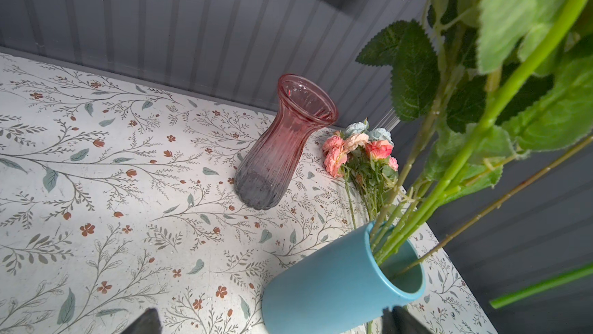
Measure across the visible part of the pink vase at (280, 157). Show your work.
Actual size ≈ 22.2 cm
Edges: (257, 209), (314, 84)
Size in the image = √((314 − 257)² + (209 − 84)²) = 137 px
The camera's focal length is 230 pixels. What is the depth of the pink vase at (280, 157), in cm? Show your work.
Depth = focal length × actual size / size in the image = 230 × 22.2 / 137 = 37.3 cm
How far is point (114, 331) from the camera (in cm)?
26.4
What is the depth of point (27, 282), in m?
0.255
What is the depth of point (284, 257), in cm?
41.7
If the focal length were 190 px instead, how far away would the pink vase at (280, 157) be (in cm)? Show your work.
Depth = focal length × actual size / size in the image = 190 × 22.2 / 137 = 30.8 cm
